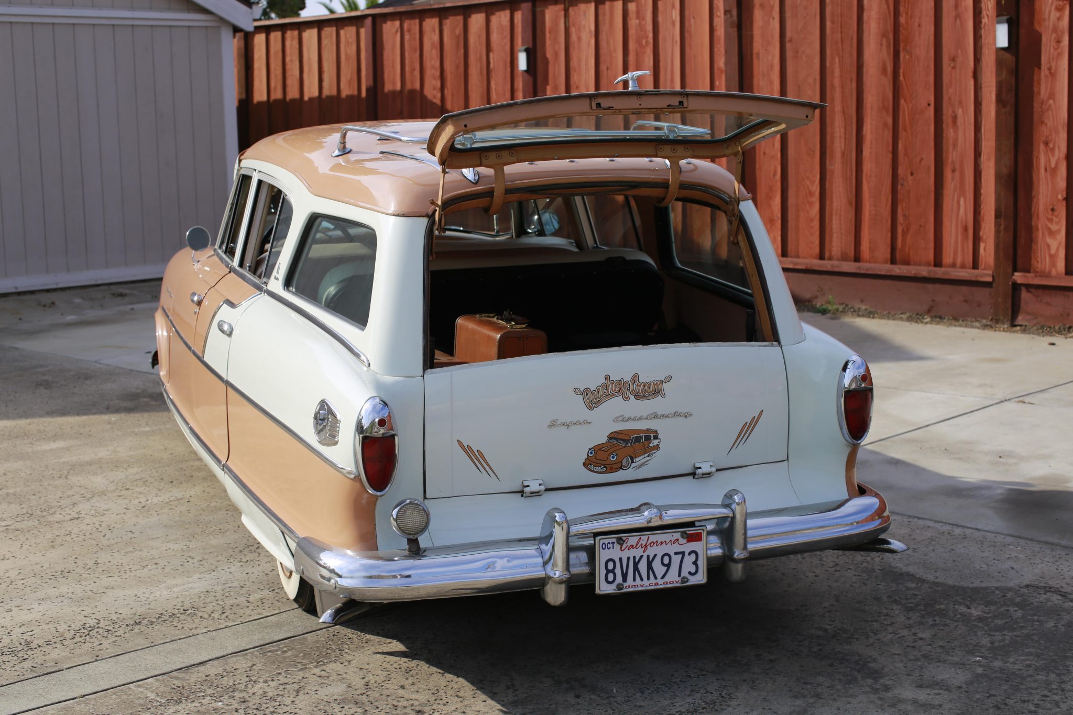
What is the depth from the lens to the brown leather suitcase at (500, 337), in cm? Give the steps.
Opposite edges: (454, 343), (547, 337)
Physical size across the line of sight ≈ 30.7 cm
Apparent size = √((547 − 454)² + (343 − 337)²) = 93 px
Focal length ≈ 1170 px
Depth = focal length × physical size / apparent size = 1170 × 30.7 / 93 = 386.2 cm
